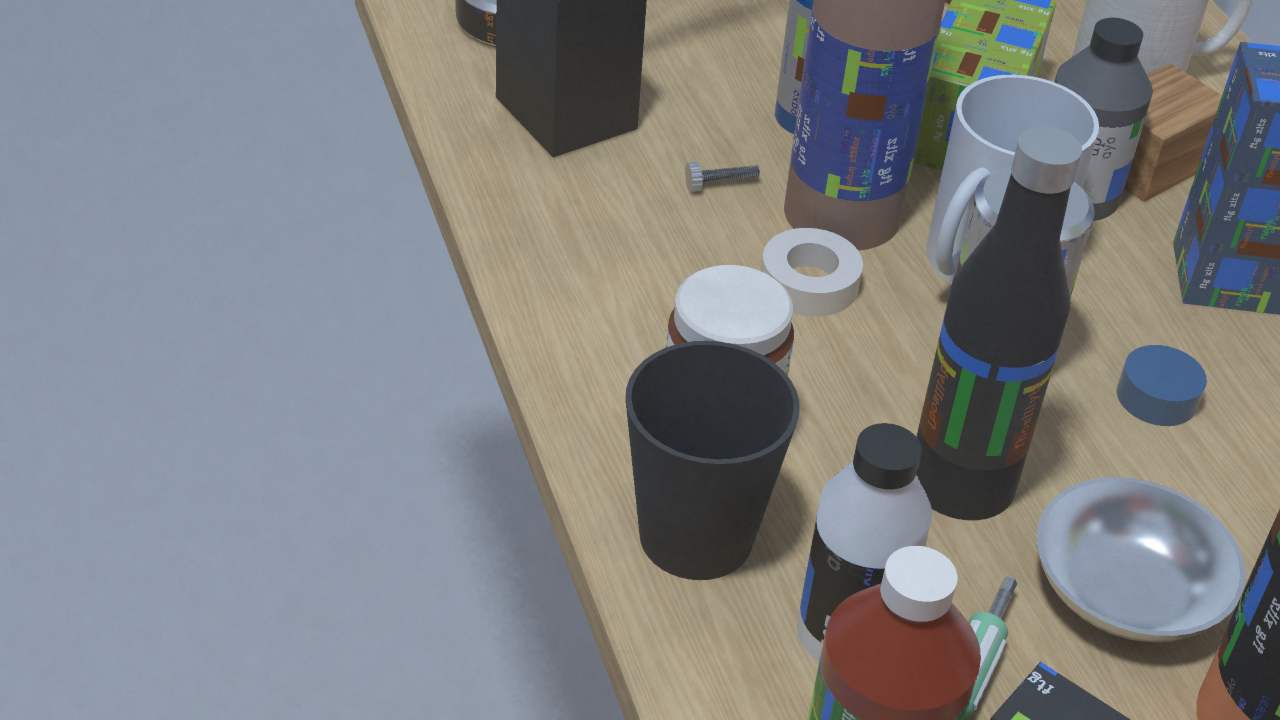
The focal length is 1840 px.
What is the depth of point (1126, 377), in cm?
106.5
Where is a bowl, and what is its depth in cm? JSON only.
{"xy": [1140, 559], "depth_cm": 98.3}
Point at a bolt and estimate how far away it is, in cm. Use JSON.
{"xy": [701, 176], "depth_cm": 118.4}
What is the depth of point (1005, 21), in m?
1.237
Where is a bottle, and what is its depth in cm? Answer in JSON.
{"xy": [899, 647], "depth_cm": 76.8}
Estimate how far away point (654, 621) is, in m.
0.939
